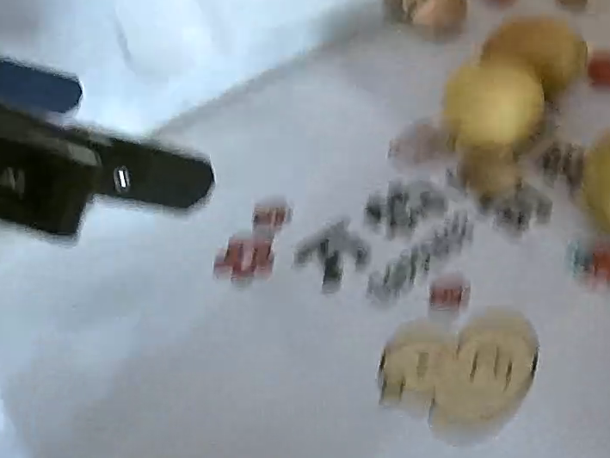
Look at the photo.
Do you know how wide the round yellow fruit near <492, 107> is (cm)? Answer: 5.6 centimeters
What distance is the round yellow fruit near <492, 107> from the camera at (cm)? Answer: 32.7 centimeters
